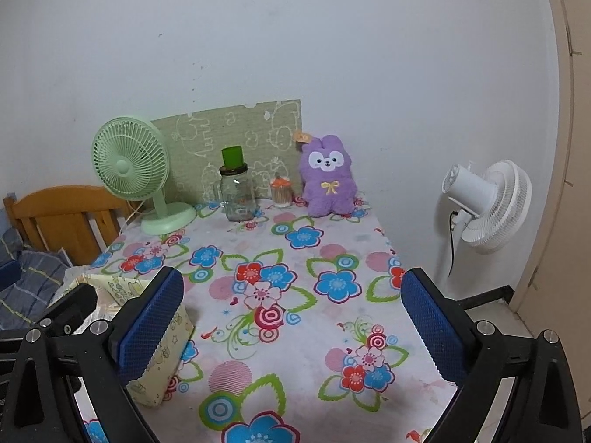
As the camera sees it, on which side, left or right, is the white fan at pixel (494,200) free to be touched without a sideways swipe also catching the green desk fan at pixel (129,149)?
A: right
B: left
A
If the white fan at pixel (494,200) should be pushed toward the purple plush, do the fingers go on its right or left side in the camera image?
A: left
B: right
B
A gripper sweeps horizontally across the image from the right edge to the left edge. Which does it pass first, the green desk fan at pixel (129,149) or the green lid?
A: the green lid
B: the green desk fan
A
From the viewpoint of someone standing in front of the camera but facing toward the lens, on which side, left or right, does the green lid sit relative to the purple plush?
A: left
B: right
B
